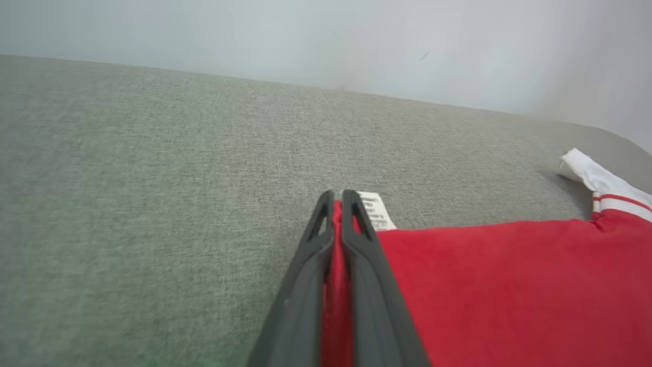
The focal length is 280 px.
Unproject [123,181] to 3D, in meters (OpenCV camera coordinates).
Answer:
(-0.095, -0.001, 0.131)

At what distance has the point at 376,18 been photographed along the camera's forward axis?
0.371 metres

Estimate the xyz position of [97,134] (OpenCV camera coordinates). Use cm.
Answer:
(-12.4, -2.7, 14.9)

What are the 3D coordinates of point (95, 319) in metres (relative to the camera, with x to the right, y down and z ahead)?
(-0.076, 0.045, 0.092)

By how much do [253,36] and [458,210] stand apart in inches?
12.62

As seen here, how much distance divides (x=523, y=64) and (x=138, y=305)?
636 millimetres

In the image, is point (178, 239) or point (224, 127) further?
point (224, 127)

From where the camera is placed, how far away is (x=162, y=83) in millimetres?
211

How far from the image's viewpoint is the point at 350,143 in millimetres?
205

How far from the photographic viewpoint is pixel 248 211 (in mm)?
137

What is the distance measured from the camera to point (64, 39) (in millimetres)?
299

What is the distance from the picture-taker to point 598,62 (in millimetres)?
517

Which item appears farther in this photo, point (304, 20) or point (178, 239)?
point (304, 20)

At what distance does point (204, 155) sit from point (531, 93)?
2.110 feet

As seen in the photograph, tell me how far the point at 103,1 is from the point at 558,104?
806mm

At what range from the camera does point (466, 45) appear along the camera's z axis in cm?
43.8

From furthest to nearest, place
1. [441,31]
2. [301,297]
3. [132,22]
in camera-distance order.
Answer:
[441,31]
[132,22]
[301,297]

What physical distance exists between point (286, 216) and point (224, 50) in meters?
0.305

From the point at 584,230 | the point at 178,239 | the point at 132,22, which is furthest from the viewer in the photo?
the point at 132,22

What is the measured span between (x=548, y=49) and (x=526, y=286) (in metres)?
0.549

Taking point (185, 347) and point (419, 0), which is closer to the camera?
point (185, 347)

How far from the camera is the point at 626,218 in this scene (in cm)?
18.2

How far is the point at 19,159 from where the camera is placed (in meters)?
0.125
